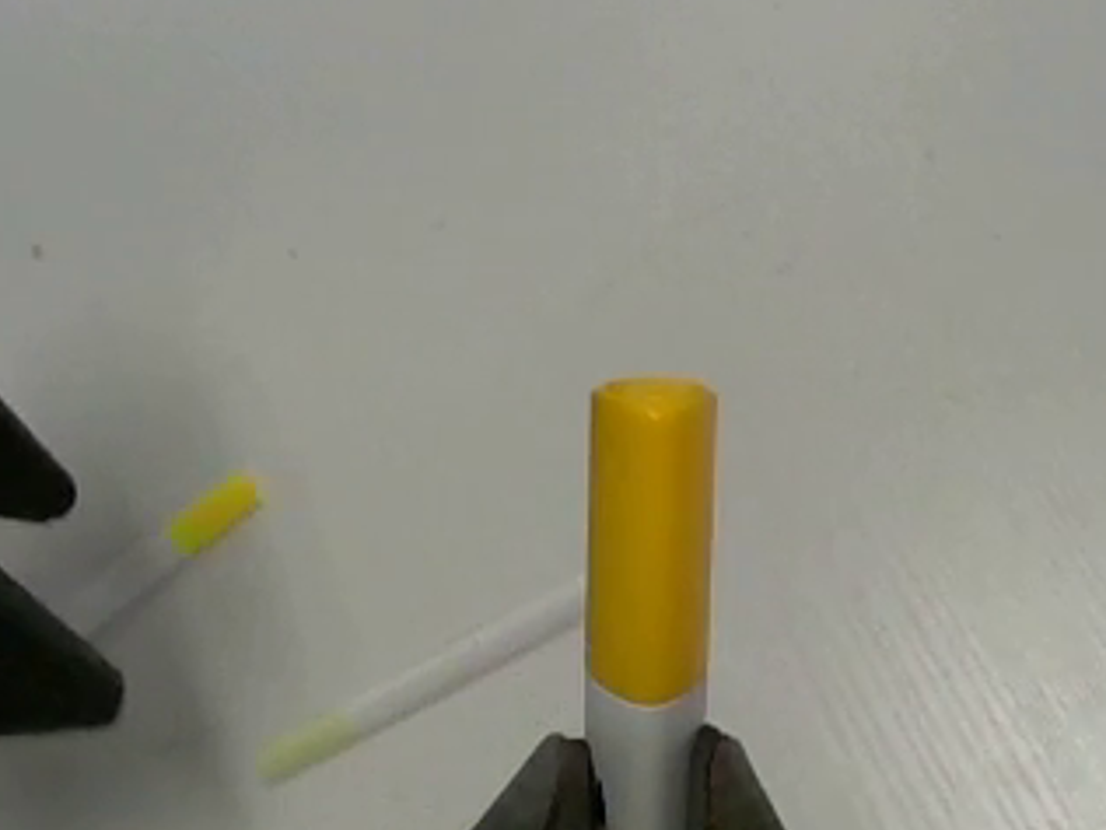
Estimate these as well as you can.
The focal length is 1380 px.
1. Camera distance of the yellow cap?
5.2 inches.
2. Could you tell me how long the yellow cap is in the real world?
1.3 inches.
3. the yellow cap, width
0.5 inches.
